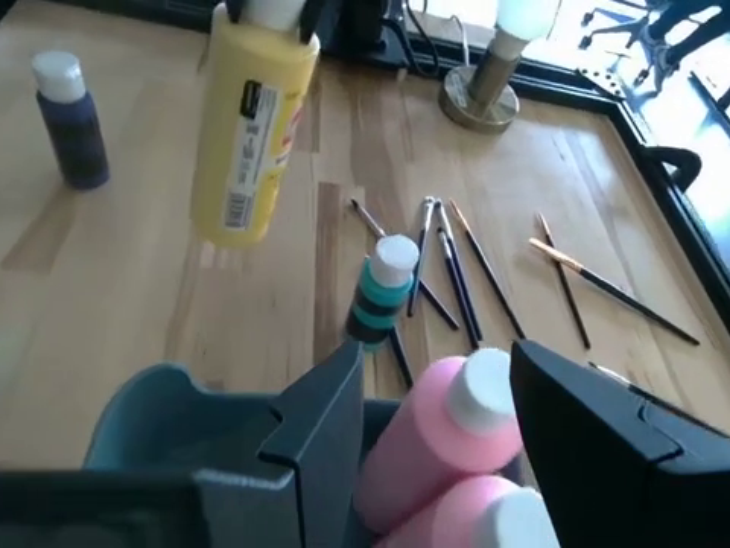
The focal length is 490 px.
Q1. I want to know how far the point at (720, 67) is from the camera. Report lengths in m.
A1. About 3.006 metres from the camera.

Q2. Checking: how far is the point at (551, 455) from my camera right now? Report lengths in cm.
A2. About 8.3 centimetres from the camera.

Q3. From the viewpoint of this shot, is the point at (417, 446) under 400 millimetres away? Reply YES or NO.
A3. YES

